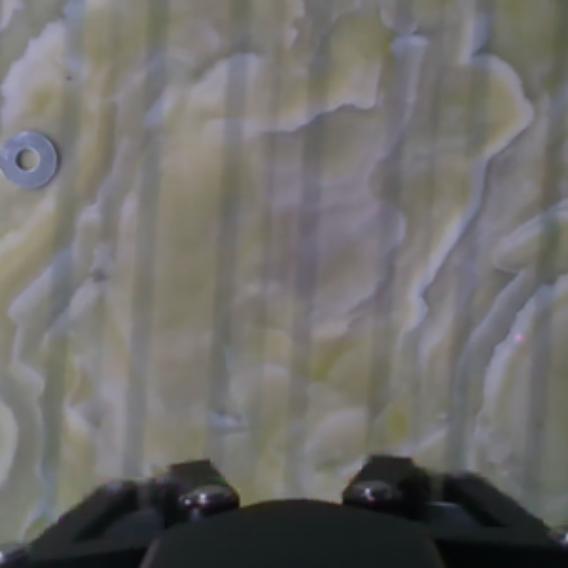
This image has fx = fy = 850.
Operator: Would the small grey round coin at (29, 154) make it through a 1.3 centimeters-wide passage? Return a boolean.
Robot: false
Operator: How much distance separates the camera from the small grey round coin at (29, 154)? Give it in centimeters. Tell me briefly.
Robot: I'd say 41.6 centimeters.
